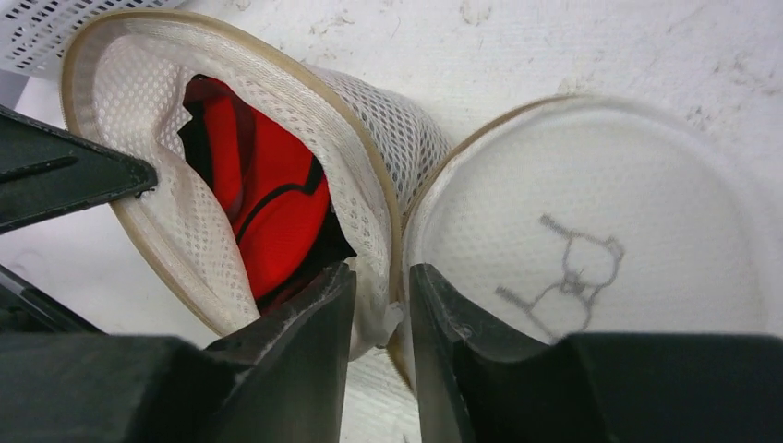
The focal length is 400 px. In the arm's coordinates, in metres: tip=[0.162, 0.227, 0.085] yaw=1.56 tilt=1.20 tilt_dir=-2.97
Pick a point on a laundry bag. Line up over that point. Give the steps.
Laundry bag: pixel (139, 53)
Spot straight below the gripper: (380, 269)
Gap right in the picture ≈ -0.101 m
Gap up in the picture ≈ 0.100 m
Picture right, in the arm's axes = (cos(yaw), sin(yaw)) = (cos(1.56), sin(1.56)) = (0.011, 1.000)
Picture up, in the arm's axes = (-sin(yaw), cos(yaw)) = (-1.000, 0.011)
Move = gap right × picture right + gap up × picture up = -0.101 × (0.011, 1.000) + 0.100 × (-1.000, 0.011) = (-0.101, -0.100) m
Goal = tip + move = (0.162, 0.227) + (-0.101, -0.100) = (0.061, 0.127) m
Length of the move = √((-0.101)² + (-0.100)²) = 0.142 m
Lined up already (within 0.02 m)? 0.142 ≥ 0.02, so no
